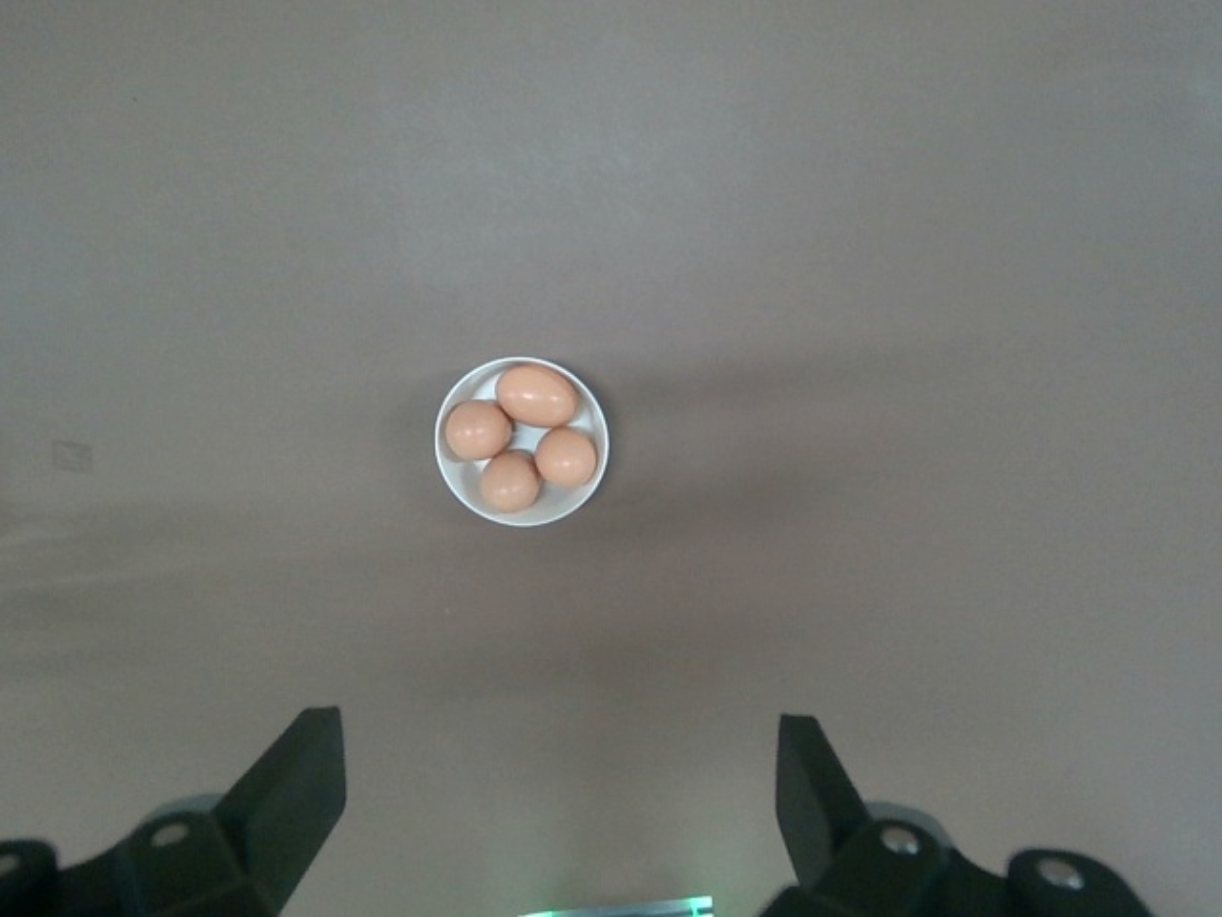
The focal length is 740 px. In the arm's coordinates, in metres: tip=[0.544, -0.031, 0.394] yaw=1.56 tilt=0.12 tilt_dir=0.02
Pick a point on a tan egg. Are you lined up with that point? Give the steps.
Tan egg: pixel (537, 396)
Going straight down, the gripper lands at: (593, 424)
Gap right in the picture ≈ -0.037 m
Gap up in the picture ≈ 0.024 m
Picture right, in the arm's axes = (cos(yaw), sin(yaw)) = (cos(1.56), sin(1.56)) = (0.011, 1.000)
Picture up, in the arm's axes = (-sin(yaw), cos(yaw)) = (-1.000, 0.011)
Move = gap right × picture right + gap up × picture up = -0.037 × (0.011, 1.000) + 0.024 × (-1.000, 0.011) = (-0.024, -0.037) m
Target = tip + move = (0.544, -0.031) + (-0.024, -0.037) = (0.520, -0.068) m
Distance to move = √((-0.024)² + (-0.037)²) = 0.044 m
Lined up (within 0.02 m)? 0.044 ≥ 0.02, so no
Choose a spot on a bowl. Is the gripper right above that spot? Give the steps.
Bowl: pixel (558, 501)
Going straight down, the gripper lands at: (593, 424)
Gap right in the picture ≈ -0.025 m
Gap up in the picture ≈ -0.052 m
Picture right, in the arm's axes = (cos(yaw), sin(yaw)) = (cos(1.56), sin(1.56)) = (0.011, 1.000)
Picture up, in the arm's axes = (-sin(yaw), cos(yaw)) = (-1.000, 0.011)
Move = gap right × picture right + gap up × picture up = -0.025 × (0.011, 1.000) + (-0.052) × (-1.000, 0.011) = (0.052, -0.026) m
Target = tip + move = (0.544, -0.031) + (0.052, -0.026) = (0.596, -0.057) m
Distance to move = √(0.052² + (-0.026)²) = 0.058 m
Lined up (within 0.02 m)? 0.058 ≥ 0.02, so no
